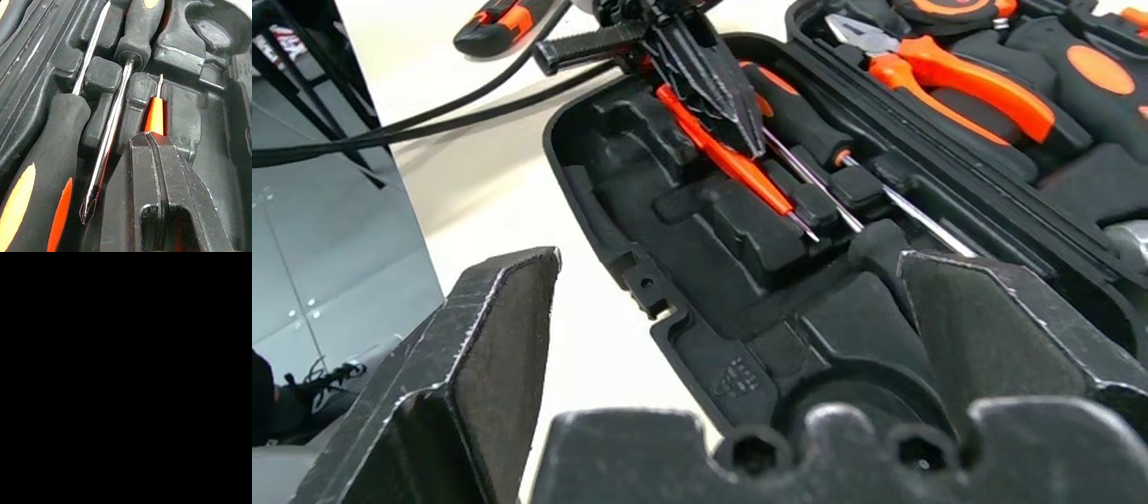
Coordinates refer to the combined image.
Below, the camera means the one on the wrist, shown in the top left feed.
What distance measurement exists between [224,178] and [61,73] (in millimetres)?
104

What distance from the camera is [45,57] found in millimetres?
109

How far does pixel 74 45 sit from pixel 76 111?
0.046 m

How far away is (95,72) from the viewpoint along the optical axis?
118mm

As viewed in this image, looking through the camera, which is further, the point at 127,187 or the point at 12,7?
the point at 12,7

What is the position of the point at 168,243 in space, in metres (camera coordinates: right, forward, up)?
(0.012, 0.061, -0.032)

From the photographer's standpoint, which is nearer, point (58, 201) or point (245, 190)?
point (58, 201)

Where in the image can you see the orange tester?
[156, 112]

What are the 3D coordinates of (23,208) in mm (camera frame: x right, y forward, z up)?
(-35, 77, -28)

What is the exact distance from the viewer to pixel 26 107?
0.097m

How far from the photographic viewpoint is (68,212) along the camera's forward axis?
9.0 centimetres

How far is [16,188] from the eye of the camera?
80mm

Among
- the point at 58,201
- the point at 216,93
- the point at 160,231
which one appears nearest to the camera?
the point at 160,231

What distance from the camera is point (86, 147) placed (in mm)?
104

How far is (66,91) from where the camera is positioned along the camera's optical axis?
117 millimetres

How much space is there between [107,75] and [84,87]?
1.4 cm

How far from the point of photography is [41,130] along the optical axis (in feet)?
0.330

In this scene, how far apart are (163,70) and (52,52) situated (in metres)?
0.070
